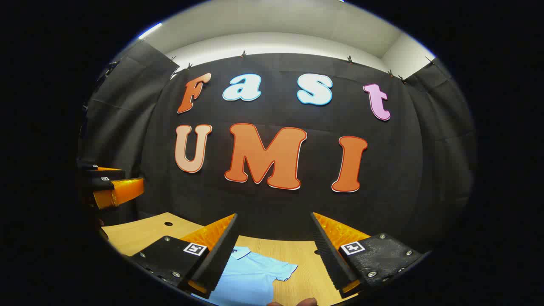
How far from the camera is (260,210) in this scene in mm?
585

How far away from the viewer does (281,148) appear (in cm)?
58.0

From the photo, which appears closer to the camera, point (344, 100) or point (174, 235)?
point (174, 235)

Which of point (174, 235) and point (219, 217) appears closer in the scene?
point (174, 235)

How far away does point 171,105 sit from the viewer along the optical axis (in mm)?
623

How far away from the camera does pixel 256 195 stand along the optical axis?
1.925 ft

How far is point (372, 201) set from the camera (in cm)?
53.9

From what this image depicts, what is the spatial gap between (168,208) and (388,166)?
1.298 meters

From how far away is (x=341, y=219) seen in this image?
1.831 ft

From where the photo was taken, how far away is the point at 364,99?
57.3 cm

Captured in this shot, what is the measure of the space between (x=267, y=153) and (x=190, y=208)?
552 millimetres

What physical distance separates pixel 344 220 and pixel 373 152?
0.417 m

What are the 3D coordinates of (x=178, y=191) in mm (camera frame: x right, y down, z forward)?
(-531, 226, 616)

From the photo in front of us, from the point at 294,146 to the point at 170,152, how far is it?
68.3 cm

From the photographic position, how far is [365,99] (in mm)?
573

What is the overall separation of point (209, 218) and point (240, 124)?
1.866 feet

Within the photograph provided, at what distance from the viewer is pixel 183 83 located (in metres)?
0.647

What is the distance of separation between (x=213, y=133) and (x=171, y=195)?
0.501 metres

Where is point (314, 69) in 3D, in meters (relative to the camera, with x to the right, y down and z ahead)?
(0.244, -0.574, 0.613)

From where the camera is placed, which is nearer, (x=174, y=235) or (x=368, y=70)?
(x=174, y=235)

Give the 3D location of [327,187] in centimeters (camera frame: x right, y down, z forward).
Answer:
(24.4, 15.6, 56.7)
